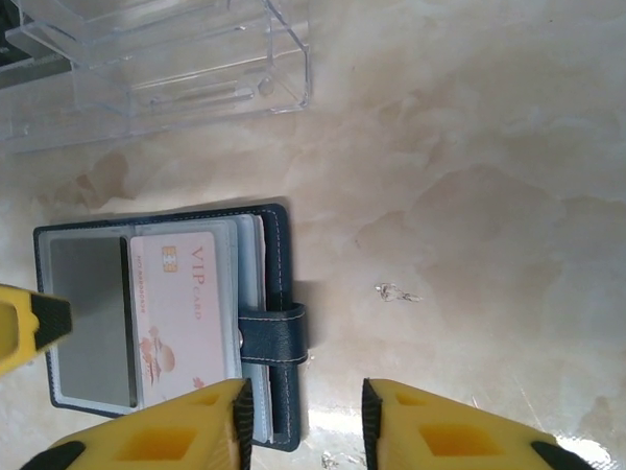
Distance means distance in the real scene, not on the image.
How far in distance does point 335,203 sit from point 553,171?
0.076 m

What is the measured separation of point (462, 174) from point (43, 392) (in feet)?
0.866

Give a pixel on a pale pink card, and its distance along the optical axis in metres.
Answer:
(182,303), 0.180 metres

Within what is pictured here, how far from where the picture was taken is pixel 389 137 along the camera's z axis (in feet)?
0.507

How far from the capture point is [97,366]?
0.678ft

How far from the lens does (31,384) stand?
24.6 centimetres

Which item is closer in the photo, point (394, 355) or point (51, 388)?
point (394, 355)

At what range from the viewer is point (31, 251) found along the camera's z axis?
0.792 feet

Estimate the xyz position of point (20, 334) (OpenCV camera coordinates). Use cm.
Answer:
(-11.6, 4.0, 15.9)

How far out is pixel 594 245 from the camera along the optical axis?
13.0 cm

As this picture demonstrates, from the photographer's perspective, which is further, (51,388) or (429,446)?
(51,388)

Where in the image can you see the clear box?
(286, 51)

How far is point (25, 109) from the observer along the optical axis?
23.9cm

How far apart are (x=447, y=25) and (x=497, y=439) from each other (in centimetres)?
13.5

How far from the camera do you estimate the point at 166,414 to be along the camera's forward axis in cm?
7.2

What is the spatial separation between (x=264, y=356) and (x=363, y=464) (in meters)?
0.059

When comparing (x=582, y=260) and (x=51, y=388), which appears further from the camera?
(x=51, y=388)

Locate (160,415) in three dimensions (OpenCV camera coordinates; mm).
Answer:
(-27, 32, 71)

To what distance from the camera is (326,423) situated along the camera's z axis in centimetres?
16.8
